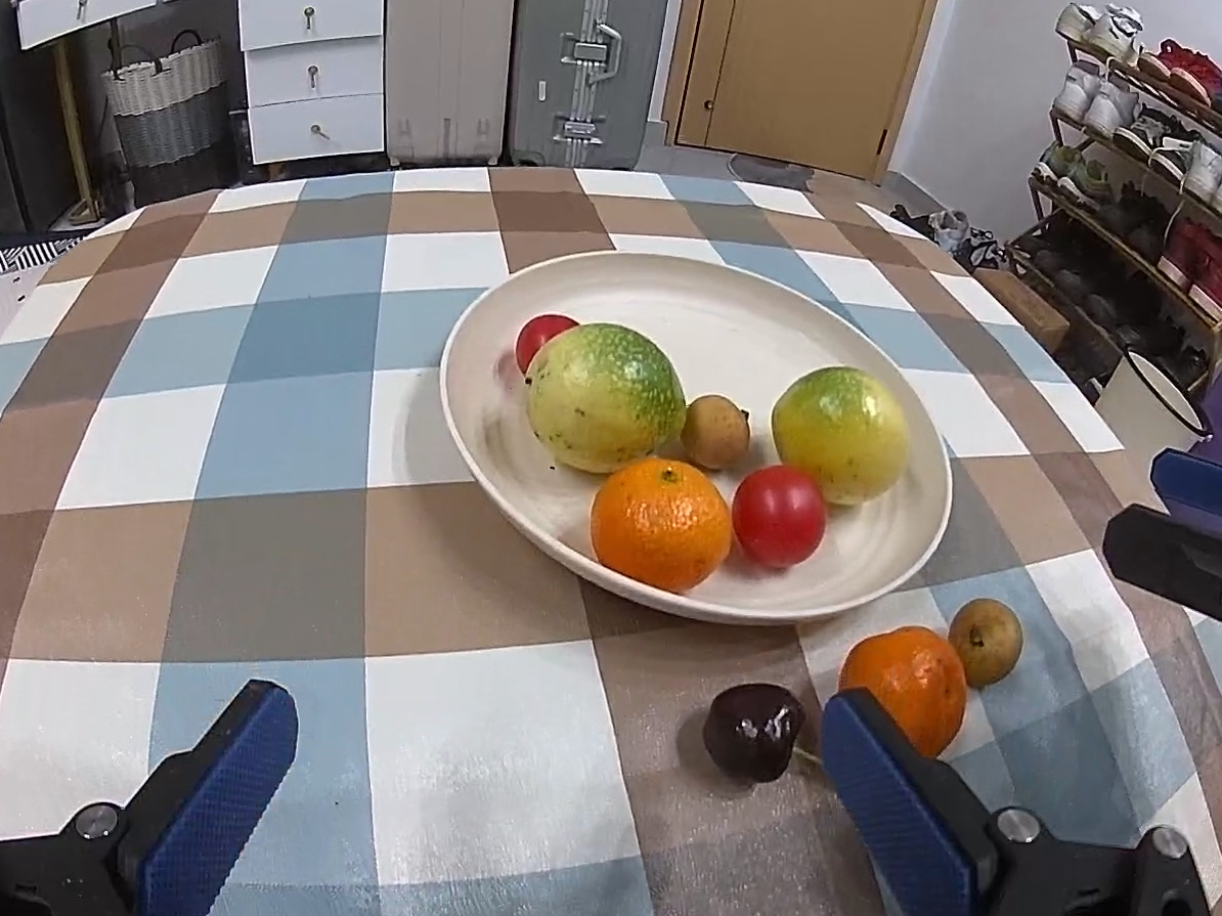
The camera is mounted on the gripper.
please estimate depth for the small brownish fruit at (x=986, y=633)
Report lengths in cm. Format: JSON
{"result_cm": 19.1}
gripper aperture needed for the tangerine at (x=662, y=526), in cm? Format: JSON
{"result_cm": 4.7}
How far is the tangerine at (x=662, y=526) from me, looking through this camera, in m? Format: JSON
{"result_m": 0.192}
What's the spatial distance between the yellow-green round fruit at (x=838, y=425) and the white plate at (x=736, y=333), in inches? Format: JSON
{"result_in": 4.7}
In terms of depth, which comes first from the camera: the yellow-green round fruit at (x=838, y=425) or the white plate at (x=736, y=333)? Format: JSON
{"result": "yellow-green round fruit"}
